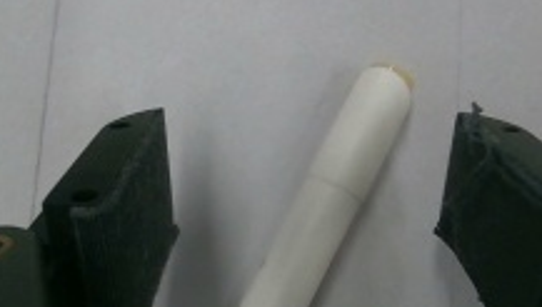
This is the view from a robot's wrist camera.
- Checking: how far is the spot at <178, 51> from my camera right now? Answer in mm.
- 124 mm
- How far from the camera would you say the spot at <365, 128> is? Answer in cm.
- 11.1 cm
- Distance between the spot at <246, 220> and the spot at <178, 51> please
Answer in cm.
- 4.1 cm
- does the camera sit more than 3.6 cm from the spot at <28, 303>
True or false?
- true
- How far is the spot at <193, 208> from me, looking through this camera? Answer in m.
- 0.117 m
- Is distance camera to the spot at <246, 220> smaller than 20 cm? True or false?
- true
